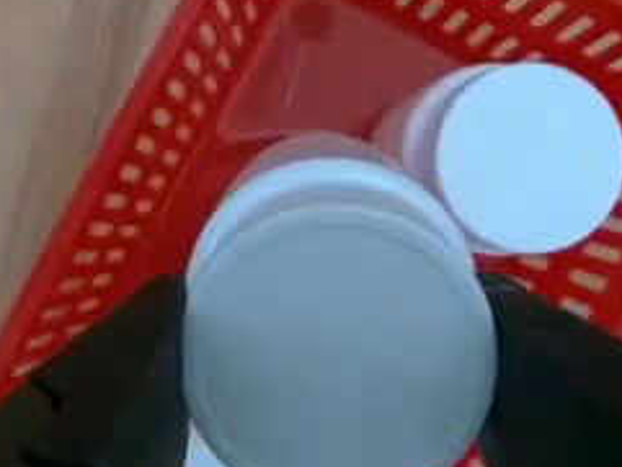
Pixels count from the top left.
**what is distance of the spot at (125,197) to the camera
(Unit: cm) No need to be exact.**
19

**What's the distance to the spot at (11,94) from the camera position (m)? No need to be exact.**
0.22

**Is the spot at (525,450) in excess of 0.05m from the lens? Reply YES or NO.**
YES

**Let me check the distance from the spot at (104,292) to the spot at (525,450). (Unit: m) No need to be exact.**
0.14

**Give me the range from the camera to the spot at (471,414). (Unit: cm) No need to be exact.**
10

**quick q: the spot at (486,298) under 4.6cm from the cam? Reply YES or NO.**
NO

